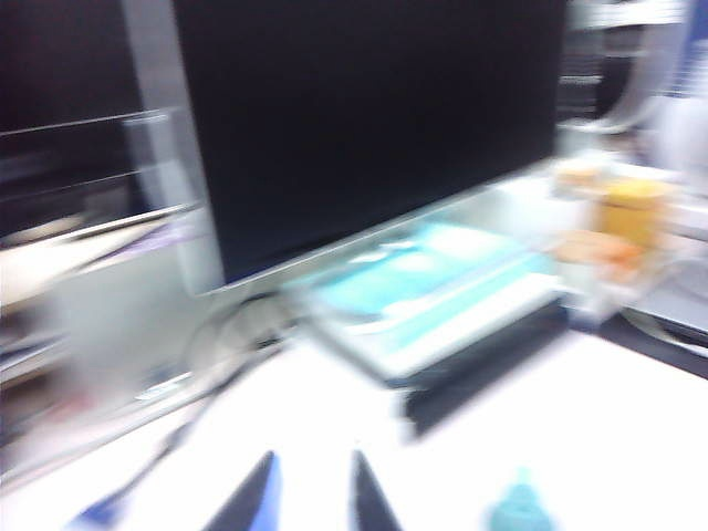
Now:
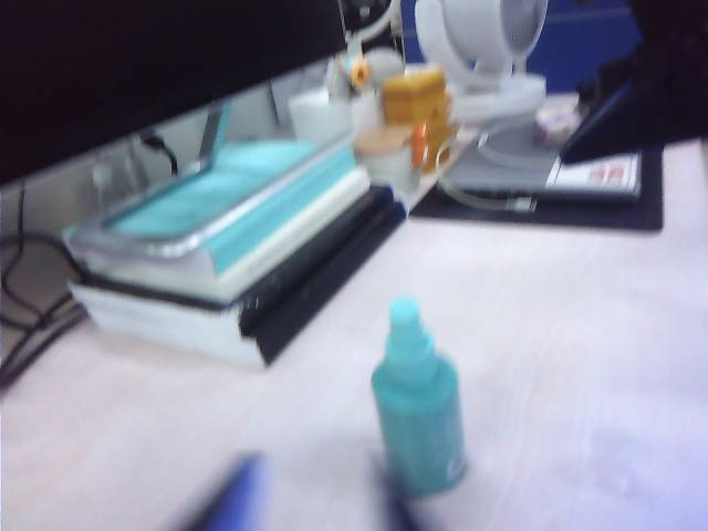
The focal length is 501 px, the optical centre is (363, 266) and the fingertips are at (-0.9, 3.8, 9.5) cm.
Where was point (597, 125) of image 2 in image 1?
out of view
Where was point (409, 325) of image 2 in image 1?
[526, 491]
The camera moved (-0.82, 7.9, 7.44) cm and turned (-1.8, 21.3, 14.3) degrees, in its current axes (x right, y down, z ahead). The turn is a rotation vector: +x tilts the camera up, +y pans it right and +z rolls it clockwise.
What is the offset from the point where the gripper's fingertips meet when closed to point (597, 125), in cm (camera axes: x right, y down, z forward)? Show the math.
Same point in image 1: out of view, so can't triangulate
Depth ≈ 28.8 cm
Right of the camera = (x - centre x) * depth / focal length = (597 - 363) * 28.8 / 501 = 13.5 cm
Down from the camera = (y - centre y) * depth / focal length = (125 - 266) * 28.8 / 501 = -8.1 cm
Offset = (right, down, depth) - fingertips = (13.5, -8.1, 28.8) - (-0.9, 3.8, 9.5) = (14.4, -11.9, 19.3) cm
Between the fingers? no
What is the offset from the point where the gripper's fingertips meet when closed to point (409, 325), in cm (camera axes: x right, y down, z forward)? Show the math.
Same point in image 1: (526, 491)
Lens distortion: small
With the camera's turn undone = (526, 491) rotated by (1.8, -21.3, -14.3) degrees = (380, 437)
Disparity in y = 437 - 325 = 112 px
Pixels from centre = 437 - 266 = 171 px
Depth = (focal length * move down - pixels from centre * move ahead) / disparity = (501 * 7.9 - 171 * 7.44) / 112 = (3957.9 - 1272.24) / 112 = 2685.66 / 112 = 24.0 cm
Right of the camera = (x - centre x) * depth / focal length = (409 - 363) * 24.0 / 501 = 2.2 cm
Down from the camera = (y - centre y) * depth / focal length = (325 - 266) * 24.0 / 501 = 2.8 cm
Offset = (right, down, depth) - fingertips = (2.2, 2.8, 24.0) - (-0.9, 3.8, 9.5) = (3.1, -1.0, 14.5) cm
Between the fingers? no
